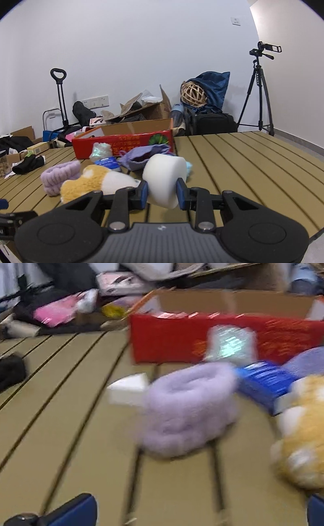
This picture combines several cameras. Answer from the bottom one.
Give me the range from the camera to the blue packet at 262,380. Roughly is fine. 33cm
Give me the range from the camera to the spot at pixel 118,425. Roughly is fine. 31cm
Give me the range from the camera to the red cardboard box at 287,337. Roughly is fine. 41cm
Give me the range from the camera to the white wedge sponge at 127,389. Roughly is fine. 34cm
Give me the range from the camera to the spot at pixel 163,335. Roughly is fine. 44cm
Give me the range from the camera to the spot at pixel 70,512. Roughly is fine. 12cm
